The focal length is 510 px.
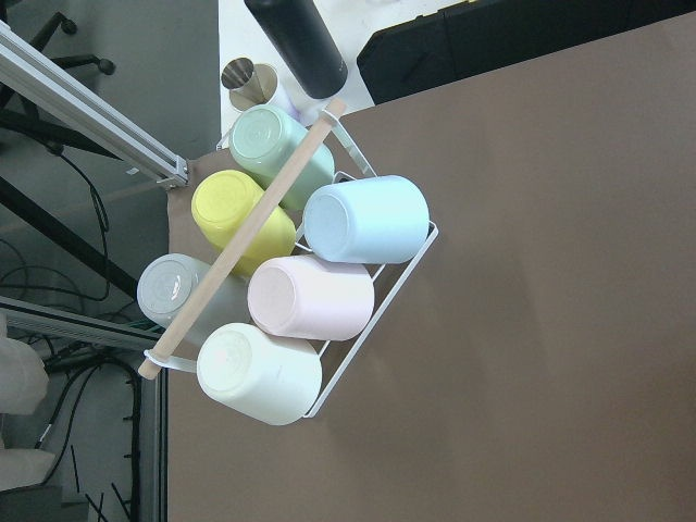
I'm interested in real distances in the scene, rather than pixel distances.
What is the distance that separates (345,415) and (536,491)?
0.580 ft

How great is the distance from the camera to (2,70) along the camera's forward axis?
0.41m

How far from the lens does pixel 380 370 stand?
0.48m

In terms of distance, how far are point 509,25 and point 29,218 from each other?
116.4 cm

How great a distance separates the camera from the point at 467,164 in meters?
0.52

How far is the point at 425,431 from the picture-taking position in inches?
17.95

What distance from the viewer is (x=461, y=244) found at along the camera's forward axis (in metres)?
0.49

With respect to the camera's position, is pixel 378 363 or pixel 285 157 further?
pixel 378 363

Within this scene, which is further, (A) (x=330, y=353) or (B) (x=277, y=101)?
(B) (x=277, y=101)

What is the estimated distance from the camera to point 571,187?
0.48 metres

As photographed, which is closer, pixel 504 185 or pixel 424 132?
pixel 504 185

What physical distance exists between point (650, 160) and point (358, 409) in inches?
13.95

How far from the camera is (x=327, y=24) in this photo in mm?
762

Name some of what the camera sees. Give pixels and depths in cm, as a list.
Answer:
- cup rack [244, 235]: 37.0 cm

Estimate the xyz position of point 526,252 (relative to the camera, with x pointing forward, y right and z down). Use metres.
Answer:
(0.472, 0.166, -0.010)

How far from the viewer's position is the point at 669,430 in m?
0.40

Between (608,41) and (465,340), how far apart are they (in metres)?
0.33

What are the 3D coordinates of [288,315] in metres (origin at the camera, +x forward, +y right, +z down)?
(0.359, -0.043, 0.037)
